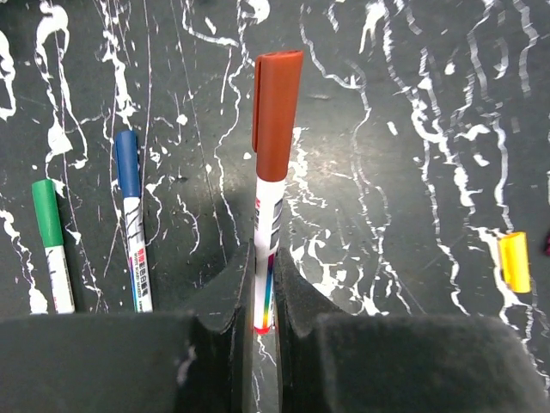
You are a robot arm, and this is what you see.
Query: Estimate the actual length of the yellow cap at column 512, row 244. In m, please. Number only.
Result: 0.042
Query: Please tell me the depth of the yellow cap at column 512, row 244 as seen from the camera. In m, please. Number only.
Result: 0.233
